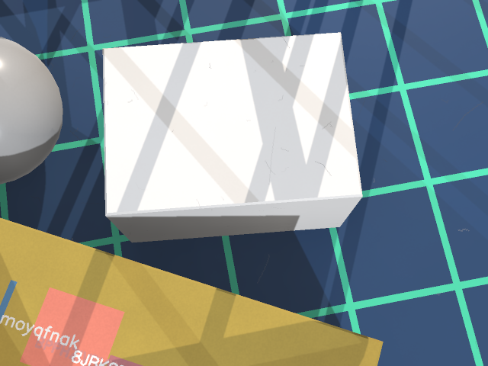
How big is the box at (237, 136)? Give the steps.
Real span ≈ 9.9 cm
Endpoints: (104, 146), (353, 129)
Apparent span = √((353 - 104)² + (146 - 129)²) = 250 px
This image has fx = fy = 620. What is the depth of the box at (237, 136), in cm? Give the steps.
Distance from the camera = focal length × real span / apparent span = 620 × 9.9 / 250 = 24.6 cm
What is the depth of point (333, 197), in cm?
23.7
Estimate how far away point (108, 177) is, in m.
0.239
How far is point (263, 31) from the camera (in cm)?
32.3
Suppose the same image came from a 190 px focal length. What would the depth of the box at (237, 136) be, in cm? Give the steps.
Distance from the camera = focal length × real span / apparent span = 190 × 9.9 / 250 = 7.5 cm
